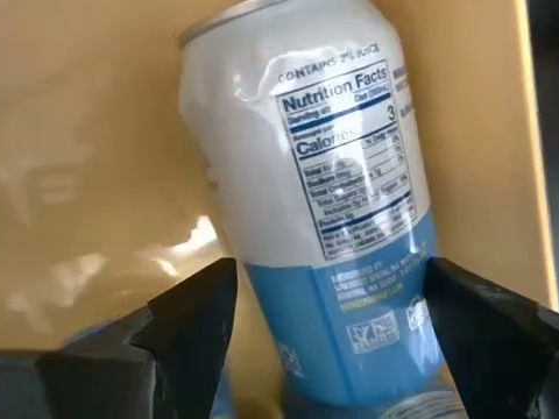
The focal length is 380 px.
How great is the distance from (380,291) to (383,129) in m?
0.040

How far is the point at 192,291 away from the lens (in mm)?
82

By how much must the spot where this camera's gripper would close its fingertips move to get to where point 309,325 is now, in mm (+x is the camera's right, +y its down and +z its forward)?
(-7, 11, -12)

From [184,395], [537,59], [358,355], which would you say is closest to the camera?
[184,395]

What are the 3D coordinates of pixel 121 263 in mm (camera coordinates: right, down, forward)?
(-51, 17, 122)

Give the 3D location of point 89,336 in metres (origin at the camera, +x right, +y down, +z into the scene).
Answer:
(-0.032, 0.021, 0.064)

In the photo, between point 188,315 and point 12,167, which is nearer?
point 188,315

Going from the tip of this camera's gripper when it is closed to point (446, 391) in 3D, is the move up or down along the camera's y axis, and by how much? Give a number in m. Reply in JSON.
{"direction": "down", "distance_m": 0.030}

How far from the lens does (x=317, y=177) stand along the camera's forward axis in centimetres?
8.5

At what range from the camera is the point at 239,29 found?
8.0cm

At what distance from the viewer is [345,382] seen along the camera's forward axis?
0.098 metres

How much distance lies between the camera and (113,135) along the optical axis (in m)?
0.113

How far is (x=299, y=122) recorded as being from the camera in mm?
81

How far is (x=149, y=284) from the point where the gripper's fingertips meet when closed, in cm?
6.1

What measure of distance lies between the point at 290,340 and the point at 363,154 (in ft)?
0.175

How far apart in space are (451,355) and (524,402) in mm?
24

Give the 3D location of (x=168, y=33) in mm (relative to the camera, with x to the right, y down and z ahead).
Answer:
(-32, -51, 110)

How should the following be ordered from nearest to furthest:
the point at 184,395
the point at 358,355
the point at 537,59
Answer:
the point at 184,395, the point at 358,355, the point at 537,59

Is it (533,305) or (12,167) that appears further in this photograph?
(12,167)

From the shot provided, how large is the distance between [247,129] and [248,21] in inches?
0.88

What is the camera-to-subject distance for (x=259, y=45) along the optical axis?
79 mm

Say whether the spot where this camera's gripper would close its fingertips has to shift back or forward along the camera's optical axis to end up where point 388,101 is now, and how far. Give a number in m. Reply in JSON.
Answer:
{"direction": "back", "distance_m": 0.022}

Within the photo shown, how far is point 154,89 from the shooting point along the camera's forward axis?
0.372 feet

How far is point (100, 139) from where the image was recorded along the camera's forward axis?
112mm

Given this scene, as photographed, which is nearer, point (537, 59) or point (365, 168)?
point (365, 168)

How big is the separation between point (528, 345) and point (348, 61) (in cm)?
6.4
